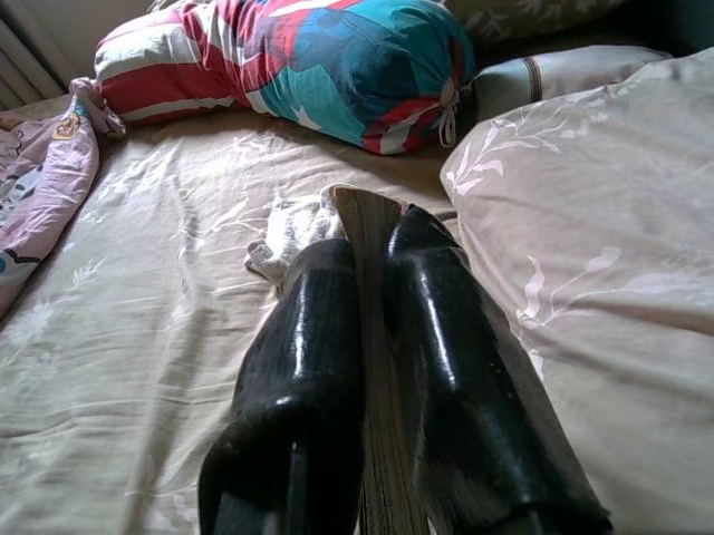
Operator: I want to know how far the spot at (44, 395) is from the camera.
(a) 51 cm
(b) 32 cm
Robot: (a)
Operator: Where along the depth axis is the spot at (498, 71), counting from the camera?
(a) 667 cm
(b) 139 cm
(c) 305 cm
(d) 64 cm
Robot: (d)
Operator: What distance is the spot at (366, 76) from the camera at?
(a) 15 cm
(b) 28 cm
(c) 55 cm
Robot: (c)
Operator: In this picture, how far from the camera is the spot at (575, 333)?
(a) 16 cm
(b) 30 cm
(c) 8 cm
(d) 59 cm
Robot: (b)
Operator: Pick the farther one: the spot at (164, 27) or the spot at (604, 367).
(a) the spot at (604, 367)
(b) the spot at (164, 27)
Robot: (b)
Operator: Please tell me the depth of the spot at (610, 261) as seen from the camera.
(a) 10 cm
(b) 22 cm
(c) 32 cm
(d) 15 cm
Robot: (c)
